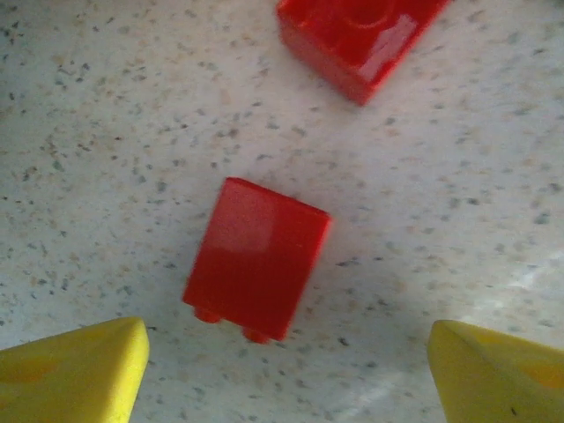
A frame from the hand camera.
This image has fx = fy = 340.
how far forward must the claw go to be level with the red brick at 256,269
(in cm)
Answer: 1.0
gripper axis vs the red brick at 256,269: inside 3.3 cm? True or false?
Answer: True
